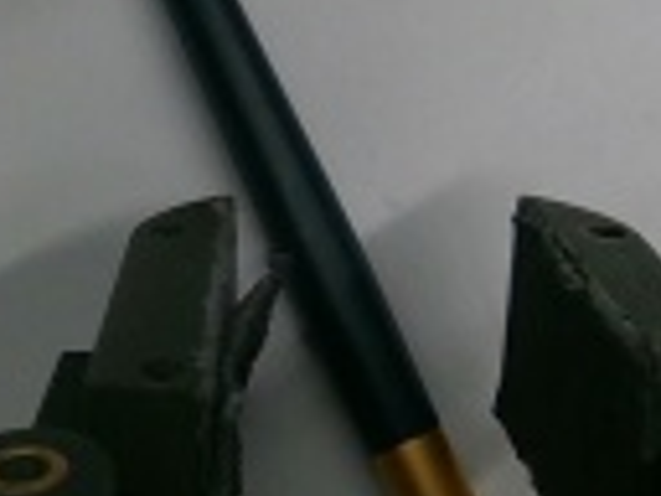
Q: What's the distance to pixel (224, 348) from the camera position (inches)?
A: ~3.2 in.
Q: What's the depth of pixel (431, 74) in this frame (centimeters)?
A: ~12.5 cm.
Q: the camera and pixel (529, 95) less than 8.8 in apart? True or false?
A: True.
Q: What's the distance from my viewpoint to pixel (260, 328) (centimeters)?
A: ~11.1 cm.
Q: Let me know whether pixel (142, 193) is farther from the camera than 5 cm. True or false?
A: True.
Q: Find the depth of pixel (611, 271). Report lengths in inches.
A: ~3.3 in.
